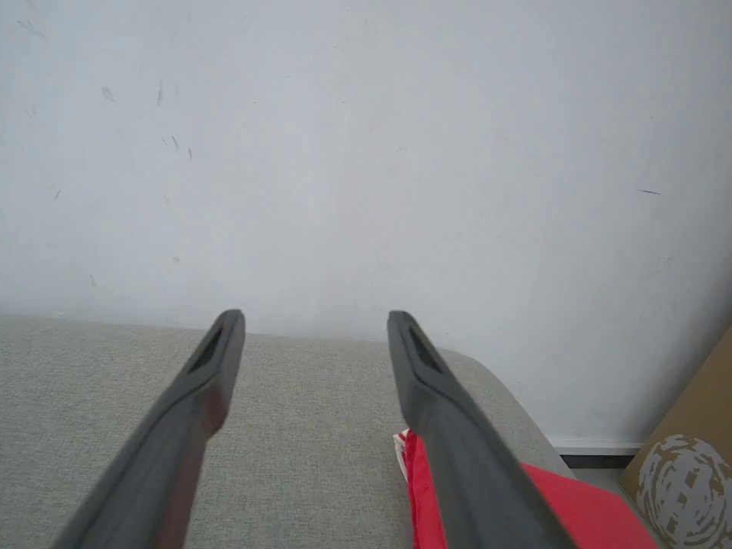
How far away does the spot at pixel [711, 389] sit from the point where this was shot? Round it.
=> I'd say 0.70 meters.
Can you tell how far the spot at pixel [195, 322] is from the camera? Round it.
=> Around 0.57 meters.
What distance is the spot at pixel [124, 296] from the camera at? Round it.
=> It's roughly 0.54 meters from the lens.
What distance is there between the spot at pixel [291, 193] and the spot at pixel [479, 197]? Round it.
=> It comes to 0.27 meters.
